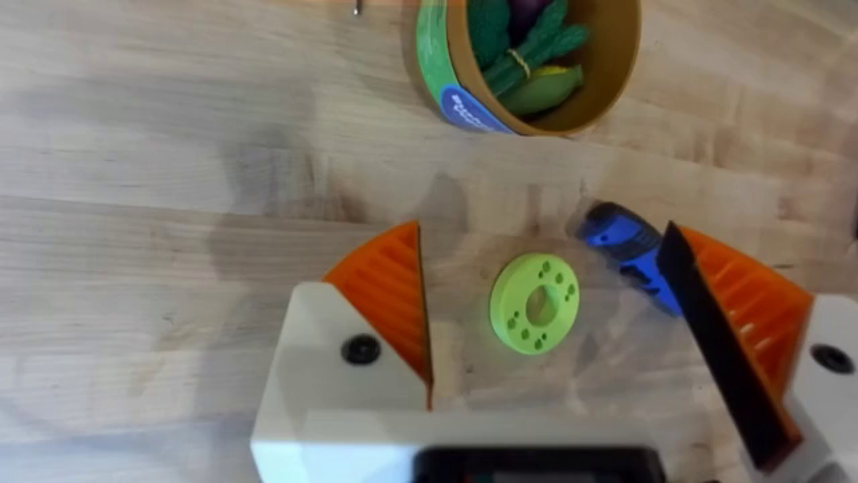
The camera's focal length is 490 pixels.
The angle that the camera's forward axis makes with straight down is 27°.
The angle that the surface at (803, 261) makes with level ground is 0°.
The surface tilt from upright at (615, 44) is 14°.
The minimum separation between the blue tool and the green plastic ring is 37 millimetres.
